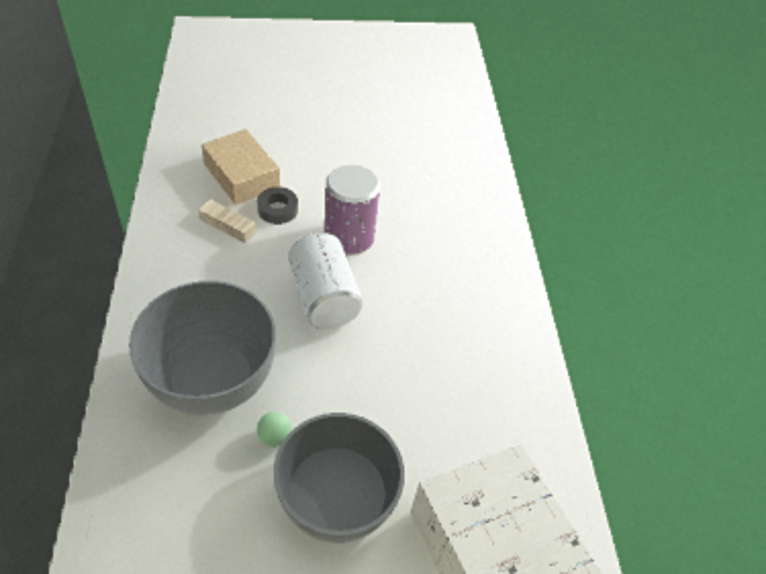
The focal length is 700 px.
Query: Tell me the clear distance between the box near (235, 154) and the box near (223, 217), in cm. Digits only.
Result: 3
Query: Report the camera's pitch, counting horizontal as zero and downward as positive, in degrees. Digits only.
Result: 50
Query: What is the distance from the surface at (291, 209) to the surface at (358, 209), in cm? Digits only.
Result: 14
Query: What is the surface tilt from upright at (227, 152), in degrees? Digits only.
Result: 90
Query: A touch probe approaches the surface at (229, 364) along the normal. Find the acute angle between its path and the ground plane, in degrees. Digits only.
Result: 90
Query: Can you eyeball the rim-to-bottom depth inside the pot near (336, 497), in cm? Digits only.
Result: 5
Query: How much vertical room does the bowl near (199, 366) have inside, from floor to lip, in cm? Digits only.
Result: 8
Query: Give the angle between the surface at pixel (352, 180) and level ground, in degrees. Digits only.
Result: 0
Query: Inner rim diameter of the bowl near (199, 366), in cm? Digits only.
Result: 16
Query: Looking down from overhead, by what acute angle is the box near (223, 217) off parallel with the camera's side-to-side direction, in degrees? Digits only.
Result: 30
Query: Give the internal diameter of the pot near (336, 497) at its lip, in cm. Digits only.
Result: 13
